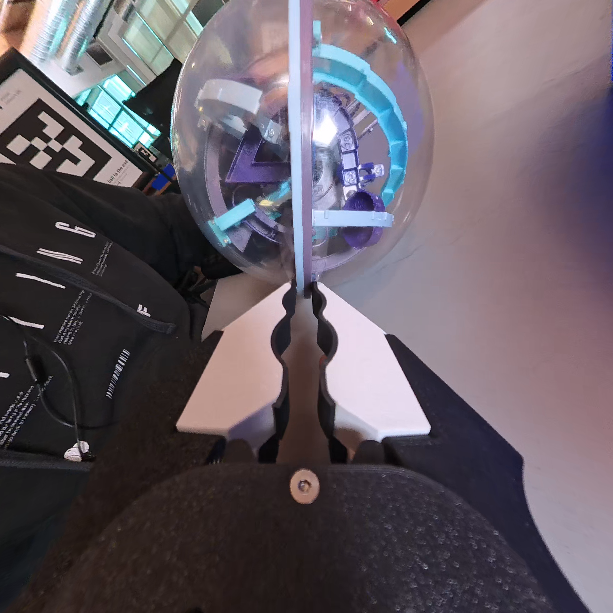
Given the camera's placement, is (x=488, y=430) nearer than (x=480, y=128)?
Yes

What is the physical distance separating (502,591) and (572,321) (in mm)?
119

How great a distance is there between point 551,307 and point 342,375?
4.42 inches

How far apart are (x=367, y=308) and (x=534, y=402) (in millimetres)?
100

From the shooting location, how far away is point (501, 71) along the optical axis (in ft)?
0.754

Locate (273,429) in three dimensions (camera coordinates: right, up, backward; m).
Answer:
(-0.009, -0.035, -0.073)

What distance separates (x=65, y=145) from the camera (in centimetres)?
60.5

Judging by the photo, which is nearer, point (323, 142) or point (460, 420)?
point (460, 420)

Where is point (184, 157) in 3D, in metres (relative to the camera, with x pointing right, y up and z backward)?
(-0.064, 0.078, -0.134)

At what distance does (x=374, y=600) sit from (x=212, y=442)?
0.041 m

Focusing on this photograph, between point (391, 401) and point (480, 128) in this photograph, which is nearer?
point (391, 401)

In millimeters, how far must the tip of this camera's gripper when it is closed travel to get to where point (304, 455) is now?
103

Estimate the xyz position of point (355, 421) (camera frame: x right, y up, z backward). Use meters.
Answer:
(0.013, -0.030, -0.067)

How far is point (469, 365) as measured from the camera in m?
0.127

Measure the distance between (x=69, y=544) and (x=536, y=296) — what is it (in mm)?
179

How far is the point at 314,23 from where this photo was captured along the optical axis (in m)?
0.103

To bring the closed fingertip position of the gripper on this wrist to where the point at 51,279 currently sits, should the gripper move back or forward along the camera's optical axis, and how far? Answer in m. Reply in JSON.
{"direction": "forward", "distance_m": 0.100}

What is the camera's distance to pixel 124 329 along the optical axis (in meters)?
0.275

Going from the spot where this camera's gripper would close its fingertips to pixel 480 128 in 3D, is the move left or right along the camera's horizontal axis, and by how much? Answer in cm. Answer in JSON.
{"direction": "right", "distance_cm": 14.1}

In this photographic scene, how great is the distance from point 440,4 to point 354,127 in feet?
1.690

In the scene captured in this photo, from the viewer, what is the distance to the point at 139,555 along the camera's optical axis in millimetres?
41

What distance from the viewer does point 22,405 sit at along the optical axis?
205mm

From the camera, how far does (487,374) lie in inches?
4.74

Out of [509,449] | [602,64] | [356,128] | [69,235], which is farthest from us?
[69,235]

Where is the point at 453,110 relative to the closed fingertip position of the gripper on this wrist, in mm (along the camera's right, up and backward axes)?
(138, 169, -89)

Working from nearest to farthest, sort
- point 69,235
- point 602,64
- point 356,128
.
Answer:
point 356,128 → point 602,64 → point 69,235

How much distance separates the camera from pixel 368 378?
0.077 metres
